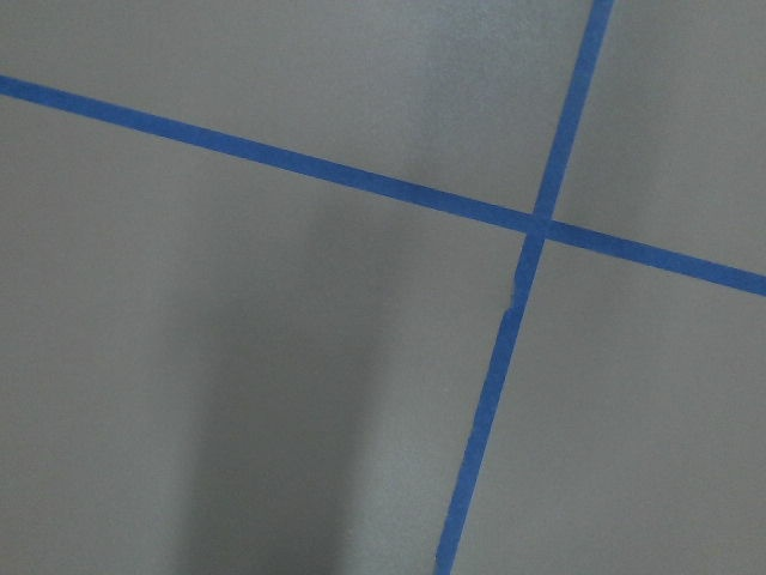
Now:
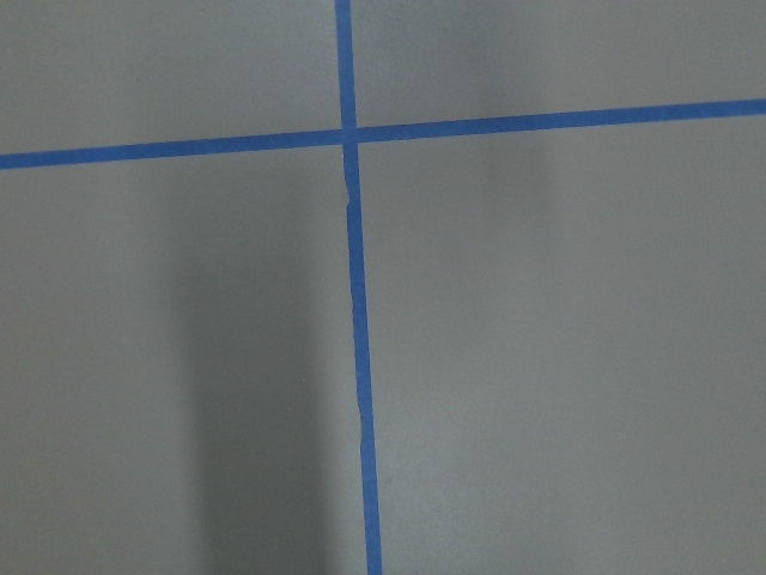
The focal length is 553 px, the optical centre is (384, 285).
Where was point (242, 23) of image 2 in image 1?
[453, 43]
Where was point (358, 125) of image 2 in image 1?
[551, 217]
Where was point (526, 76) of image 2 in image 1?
out of view
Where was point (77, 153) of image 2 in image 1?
[195, 133]
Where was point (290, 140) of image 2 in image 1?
[463, 207]
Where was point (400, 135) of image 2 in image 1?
[601, 247]
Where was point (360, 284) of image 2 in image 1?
[489, 411]
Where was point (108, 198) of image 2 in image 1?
[215, 200]
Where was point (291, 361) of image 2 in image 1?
[372, 475]
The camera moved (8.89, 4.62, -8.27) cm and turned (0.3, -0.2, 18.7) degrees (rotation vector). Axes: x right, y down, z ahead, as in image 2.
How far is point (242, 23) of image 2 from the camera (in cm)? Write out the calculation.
Match in image 1: (453, 43)
Lens distortion: small
Without the rotation = (453, 43) rotated by (-0.3, 0.2, -18.7) degrees = (374, 37)
Shift in x = 374 − 242 = 132 px
Pixels from centre = 374 − 384 = -10 px
Depth = (focal length × move right − pixels from centre × move ahead) ÷ shift = (553 × 8.89 − (-10) × (-8.27)) ÷ 132 = (4916.17 − 82.7) ÷ 132 = 4833.47 ÷ 132 = 36.6 cm
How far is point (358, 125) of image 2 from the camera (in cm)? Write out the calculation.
Match in image 1: (551, 217)
Lens distortion: small
Without the rotation = (551, 217) rotated by (-0.3, 0.2, -18.7) degrees = (523, 170)
Shift in x = 523 − 358 = 165 px
Pixels from centre = 523 − 384 = 139 px
Depth = (focal length × move right − pixels from centre × move ahead) ÷ shift = (553 × 8.89 − 139 × (-8.27)) ÷ 165 = (4916.17 − (-1149.53)) ÷ 165 = 6065.7 ÷ 165 = 36.8 cm
